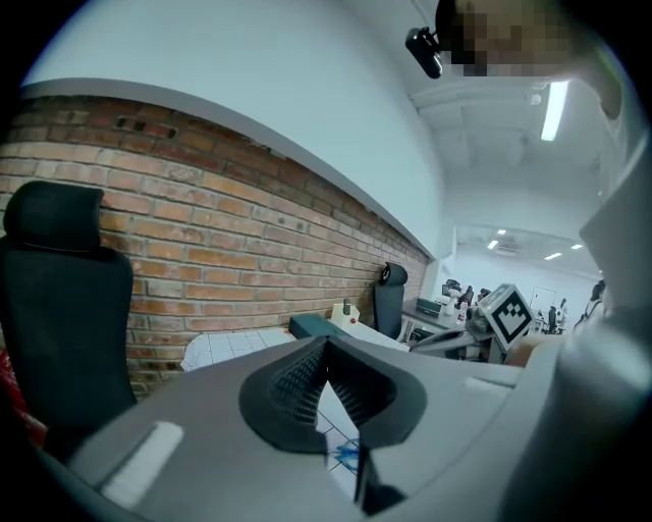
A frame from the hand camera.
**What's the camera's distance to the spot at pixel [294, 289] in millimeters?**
around 659 mm

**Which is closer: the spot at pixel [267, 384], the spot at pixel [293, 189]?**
the spot at pixel [267, 384]

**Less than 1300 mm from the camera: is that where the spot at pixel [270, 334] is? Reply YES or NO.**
YES

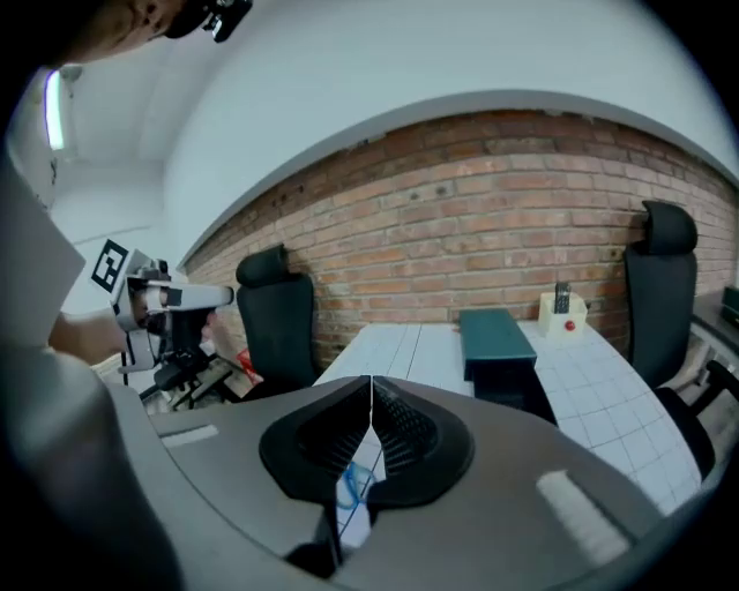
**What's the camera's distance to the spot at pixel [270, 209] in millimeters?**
around 756 mm

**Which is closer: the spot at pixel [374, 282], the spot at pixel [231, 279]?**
the spot at pixel [374, 282]

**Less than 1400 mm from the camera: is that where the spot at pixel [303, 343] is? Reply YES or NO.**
YES

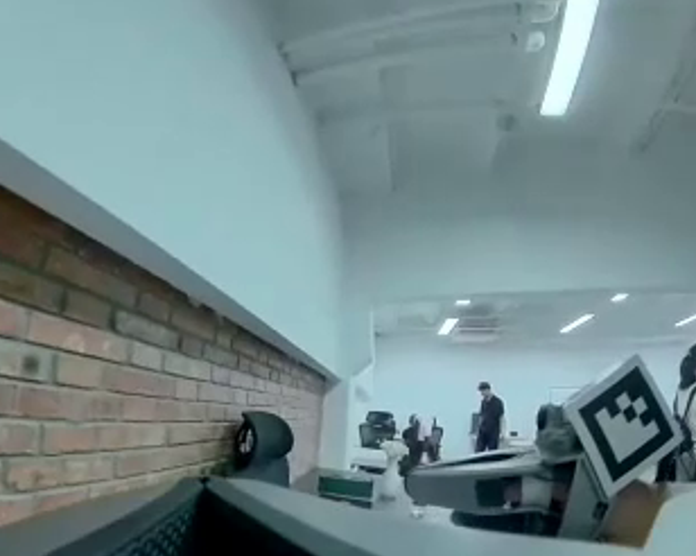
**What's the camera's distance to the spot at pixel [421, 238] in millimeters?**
around 3087 mm

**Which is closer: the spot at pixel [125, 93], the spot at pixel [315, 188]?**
the spot at pixel [125, 93]

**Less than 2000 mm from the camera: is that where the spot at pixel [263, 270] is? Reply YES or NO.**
YES

